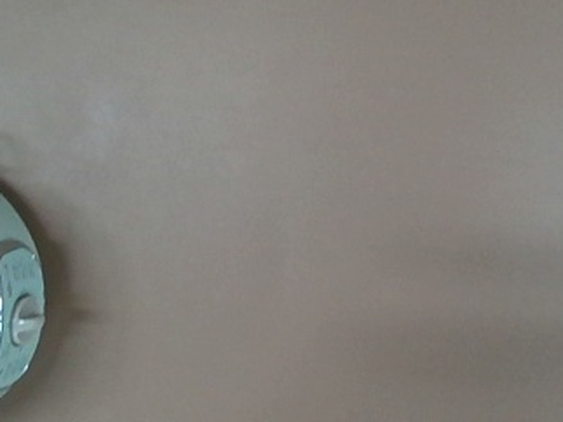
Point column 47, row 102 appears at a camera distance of 635 millimetres.
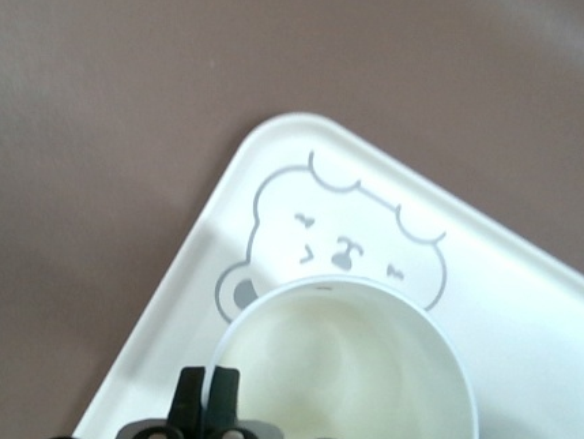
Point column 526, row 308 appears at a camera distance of 271 millimetres.
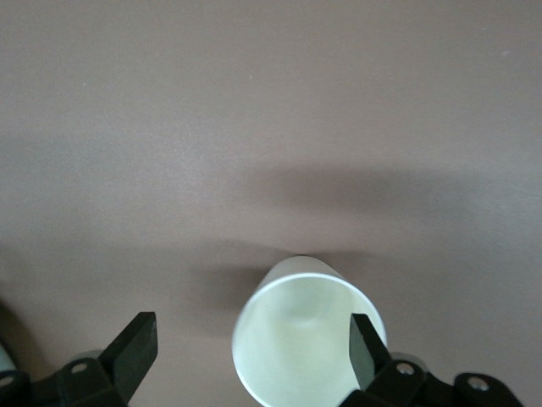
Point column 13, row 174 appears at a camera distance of 247 millimetres.
